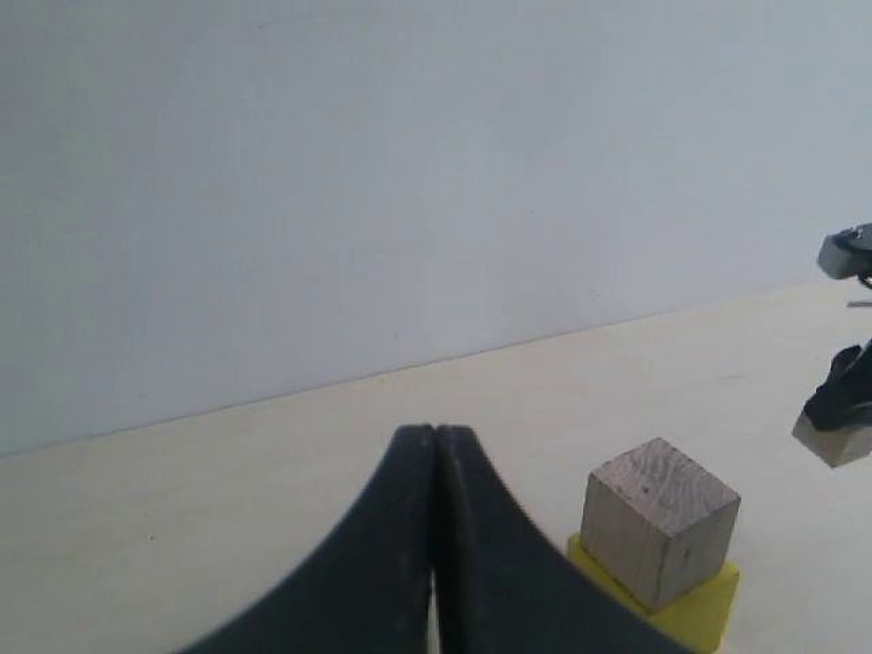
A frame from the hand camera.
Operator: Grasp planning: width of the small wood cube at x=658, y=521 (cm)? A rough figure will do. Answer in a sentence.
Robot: The true width of the small wood cube at x=658, y=521 is 8 centimeters.
